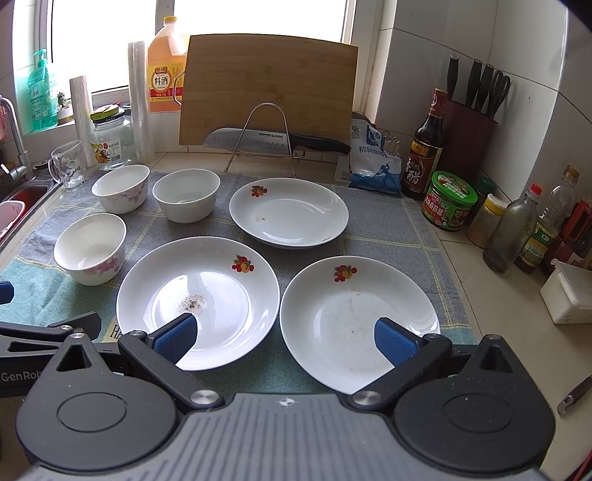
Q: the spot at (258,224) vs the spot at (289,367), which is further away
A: It's the spot at (258,224).
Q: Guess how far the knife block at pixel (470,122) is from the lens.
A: Roughly 0.423 m.
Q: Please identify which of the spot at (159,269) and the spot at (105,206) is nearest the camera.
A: I'd say the spot at (159,269).
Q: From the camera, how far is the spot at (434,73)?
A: Close to 0.455 m.
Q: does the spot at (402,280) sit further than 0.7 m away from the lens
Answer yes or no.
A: no
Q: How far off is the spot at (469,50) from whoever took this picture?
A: 0.395 m or so.
